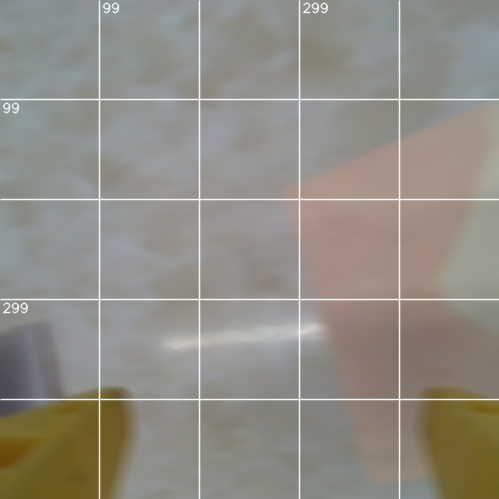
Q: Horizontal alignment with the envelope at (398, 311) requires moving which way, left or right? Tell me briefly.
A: I'd say right.
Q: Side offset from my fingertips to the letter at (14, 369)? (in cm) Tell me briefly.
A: It comes to 19.5cm to the left.
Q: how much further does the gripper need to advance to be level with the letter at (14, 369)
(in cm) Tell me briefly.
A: The letter at (14, 369) is 16.8cm ahead.
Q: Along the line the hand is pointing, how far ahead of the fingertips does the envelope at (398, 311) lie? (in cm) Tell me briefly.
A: Close to 10.3cm.
